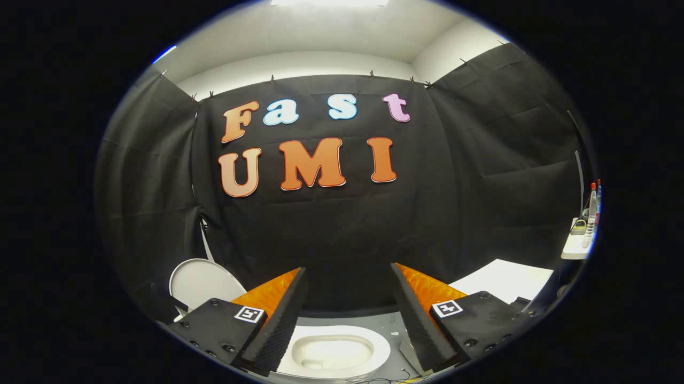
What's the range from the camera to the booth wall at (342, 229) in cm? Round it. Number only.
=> 101
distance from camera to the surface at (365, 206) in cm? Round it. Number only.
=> 102
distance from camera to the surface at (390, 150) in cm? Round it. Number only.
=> 106
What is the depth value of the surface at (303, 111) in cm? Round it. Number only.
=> 101
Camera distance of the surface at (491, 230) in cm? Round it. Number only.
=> 82
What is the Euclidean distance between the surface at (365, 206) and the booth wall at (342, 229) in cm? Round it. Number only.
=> 21
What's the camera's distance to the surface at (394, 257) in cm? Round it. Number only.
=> 105
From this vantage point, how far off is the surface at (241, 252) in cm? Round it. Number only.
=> 99
